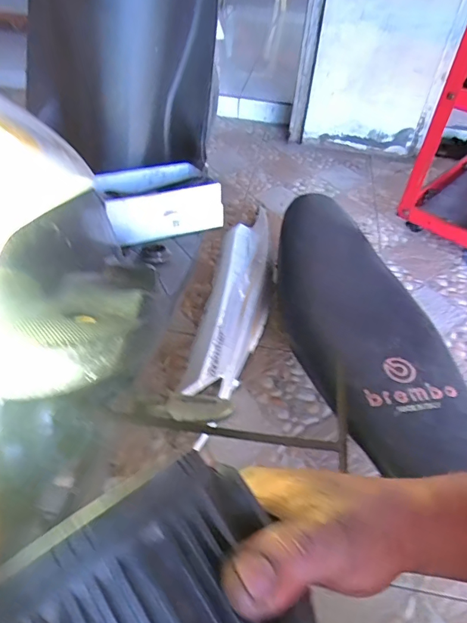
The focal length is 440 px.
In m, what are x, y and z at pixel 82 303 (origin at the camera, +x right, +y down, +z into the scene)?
(-0.124, -0.007, 0.358)

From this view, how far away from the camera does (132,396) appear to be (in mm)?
452

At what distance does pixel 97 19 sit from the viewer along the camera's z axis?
71.0 centimetres

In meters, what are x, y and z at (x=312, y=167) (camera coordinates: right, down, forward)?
(0.282, -0.517, 1.559)

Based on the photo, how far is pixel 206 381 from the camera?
75.8cm

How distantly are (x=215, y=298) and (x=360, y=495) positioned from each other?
0.70 metres

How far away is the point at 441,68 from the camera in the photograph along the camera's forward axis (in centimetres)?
141.8

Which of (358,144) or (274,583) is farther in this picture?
(358,144)

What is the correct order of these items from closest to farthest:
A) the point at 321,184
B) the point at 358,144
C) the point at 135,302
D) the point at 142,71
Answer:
the point at 135,302 < the point at 142,71 < the point at 321,184 < the point at 358,144

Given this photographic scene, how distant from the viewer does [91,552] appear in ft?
0.46

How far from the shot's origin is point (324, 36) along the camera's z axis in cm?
145.9

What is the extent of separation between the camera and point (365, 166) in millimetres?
1591

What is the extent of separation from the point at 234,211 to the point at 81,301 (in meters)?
0.99

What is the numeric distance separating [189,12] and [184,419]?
2.374ft

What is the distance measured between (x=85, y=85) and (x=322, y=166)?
99.0cm

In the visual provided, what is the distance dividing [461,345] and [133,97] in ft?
2.79

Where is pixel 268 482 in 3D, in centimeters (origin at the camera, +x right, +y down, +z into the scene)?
(1.8, 8.8, 22.6)

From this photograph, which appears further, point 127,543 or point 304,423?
point 304,423

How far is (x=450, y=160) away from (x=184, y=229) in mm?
1315

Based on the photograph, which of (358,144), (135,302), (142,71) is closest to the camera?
(135,302)

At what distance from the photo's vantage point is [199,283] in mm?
1042

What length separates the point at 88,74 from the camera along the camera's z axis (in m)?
0.76
